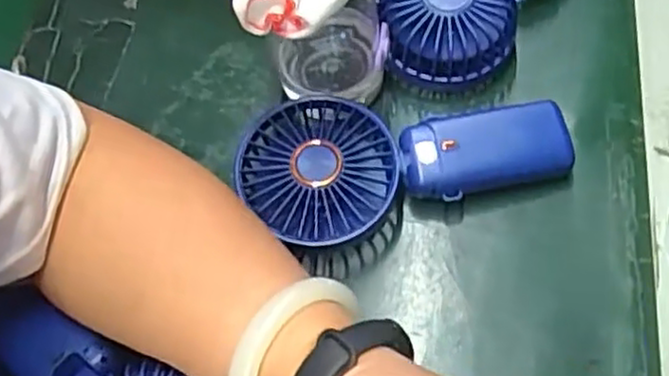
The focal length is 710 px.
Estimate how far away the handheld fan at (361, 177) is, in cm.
39.8
